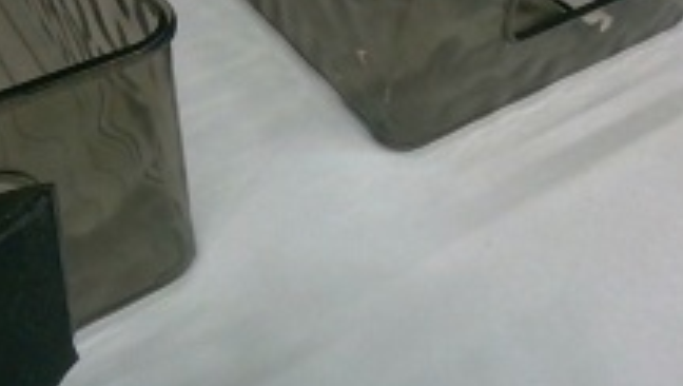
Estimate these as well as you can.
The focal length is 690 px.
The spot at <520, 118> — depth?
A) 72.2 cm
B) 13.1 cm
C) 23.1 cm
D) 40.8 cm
C

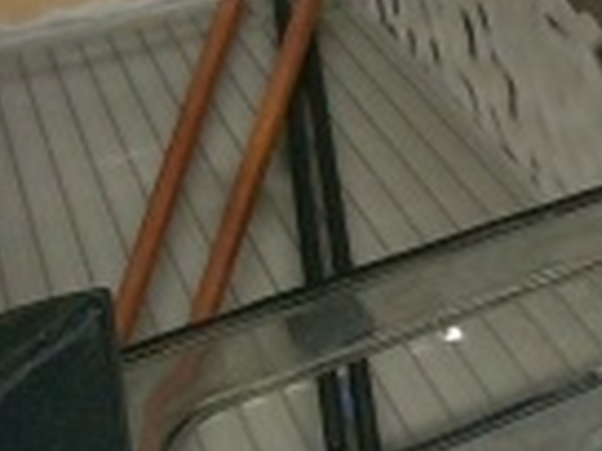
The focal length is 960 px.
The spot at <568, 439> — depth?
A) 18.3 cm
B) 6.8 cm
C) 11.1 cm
A

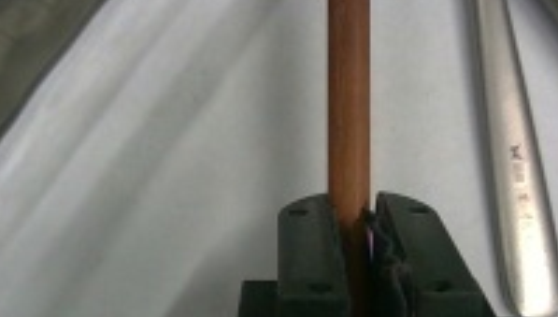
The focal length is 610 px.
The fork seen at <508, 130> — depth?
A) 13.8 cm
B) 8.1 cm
A

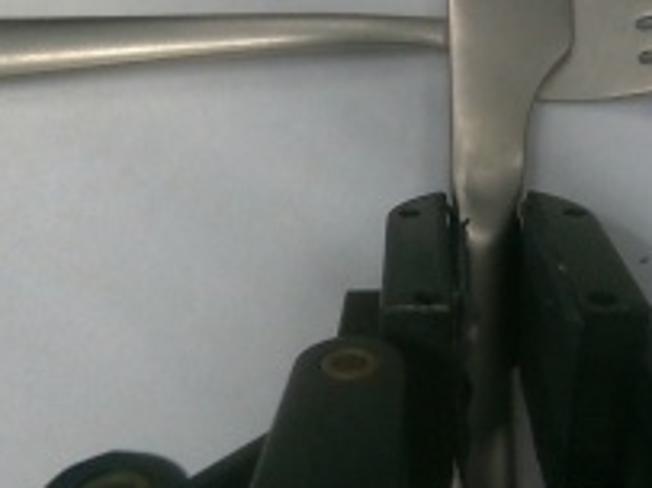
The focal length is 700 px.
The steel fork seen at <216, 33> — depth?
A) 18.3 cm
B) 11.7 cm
B

